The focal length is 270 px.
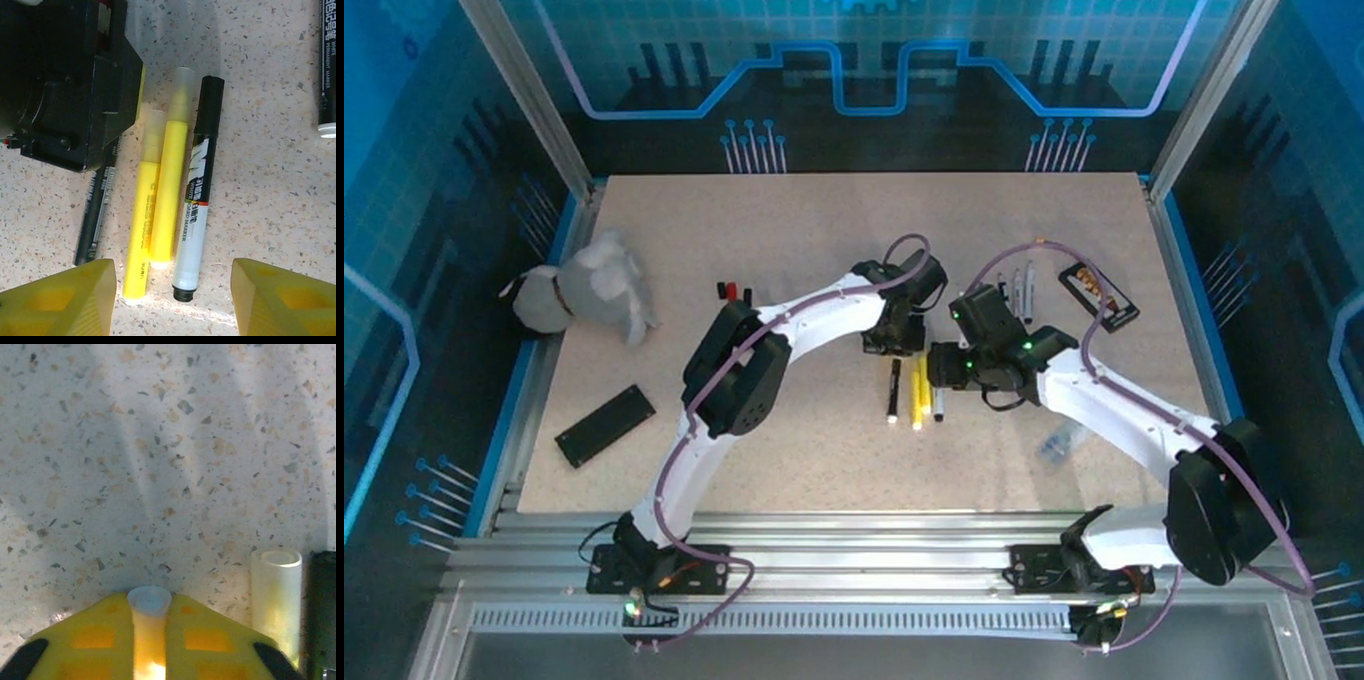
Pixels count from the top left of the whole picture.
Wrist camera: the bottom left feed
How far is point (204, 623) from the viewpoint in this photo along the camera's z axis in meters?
0.072

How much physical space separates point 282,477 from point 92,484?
62 millimetres

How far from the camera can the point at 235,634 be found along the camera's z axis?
0.068 metres

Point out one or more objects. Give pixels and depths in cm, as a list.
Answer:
- white pen cap (149,598): 8.7 cm
- black cap (335,585): 9.2 cm

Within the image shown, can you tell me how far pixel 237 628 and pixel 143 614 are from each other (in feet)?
0.092

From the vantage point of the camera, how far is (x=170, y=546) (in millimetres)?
92

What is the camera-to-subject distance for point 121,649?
6.0 cm

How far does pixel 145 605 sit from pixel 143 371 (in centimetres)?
7.0

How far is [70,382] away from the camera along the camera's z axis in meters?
0.075

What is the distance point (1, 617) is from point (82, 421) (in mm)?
70

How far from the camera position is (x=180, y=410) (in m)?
0.082

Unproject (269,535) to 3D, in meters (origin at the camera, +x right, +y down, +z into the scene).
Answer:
(0.035, 0.008, 0.097)

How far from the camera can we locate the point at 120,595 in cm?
8.7

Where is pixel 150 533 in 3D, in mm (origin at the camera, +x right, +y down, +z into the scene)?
(-6, 7, 89)

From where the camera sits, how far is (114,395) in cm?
7.8
